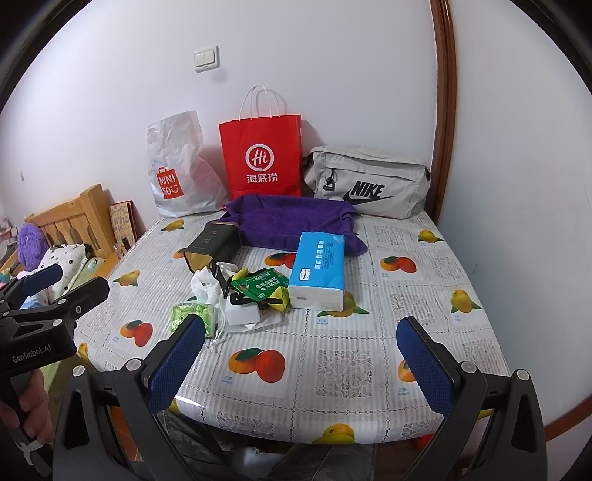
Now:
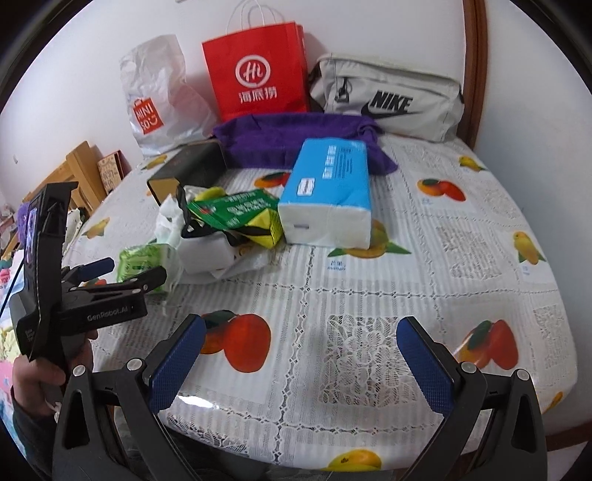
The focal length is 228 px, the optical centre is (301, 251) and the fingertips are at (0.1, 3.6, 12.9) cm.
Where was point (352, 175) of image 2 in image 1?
[333, 265]
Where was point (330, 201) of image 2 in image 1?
[319, 285]
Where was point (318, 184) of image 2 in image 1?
[312, 272]
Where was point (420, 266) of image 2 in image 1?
[375, 321]
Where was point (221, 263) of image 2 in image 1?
[253, 320]
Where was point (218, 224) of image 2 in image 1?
[253, 297]
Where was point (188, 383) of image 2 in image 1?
[233, 391]
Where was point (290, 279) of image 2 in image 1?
[294, 330]
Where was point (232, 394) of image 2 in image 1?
[263, 395]
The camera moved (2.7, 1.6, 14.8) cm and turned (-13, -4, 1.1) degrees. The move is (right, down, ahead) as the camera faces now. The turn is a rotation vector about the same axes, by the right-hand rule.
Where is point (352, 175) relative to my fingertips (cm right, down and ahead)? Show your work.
Match in image 1: (333, 265)
Lens distortion: too large to triangulate
Depth by eye ~ 22.2 cm
Right of the camera ~ 5.3 cm
Down from the camera ~ -7.9 cm
Offset = (right, down, depth) - fingertips = (5.3, -7.9, 22.2) - (0.1, 3.6, 12.9) = (5.2, -11.5, 9.3) cm
Between the fingers? no
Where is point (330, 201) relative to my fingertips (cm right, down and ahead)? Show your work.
Match in image 1: (319, 285)
Lens distortion: small
Corrected for the turn = (319, 285) rotated by (13, 4, -1.1) degrees = (335, 233)
Disparity in y = 233 - 201 = 32 px
Pixels from centre = 233 - 251 = -18 px
Depth = (focal length * move down - pixels from centre * move ahead) / disparity = (228 * 1.6 - (-18) * 14.8) / 32 = (364.8 - (-266.4)) / 32 = 631.2 / 32 = 19.7 cm
Right of the camera = (x - centre x) * depth / focal length = (330 - 301) * 19.7 / 228 = 2.5 cm
Down from the camera = (y - centre y) * depth / focal length = (201 - 251) * 19.7 / 228 = -4.3 cm
Offset = (right, down, depth) - fingertips = (2.5, -4.3, 19.7) - (0.1, 3.6, 12.9) = (2.4, -7.9, 6.8) cm
Between the fingers? no
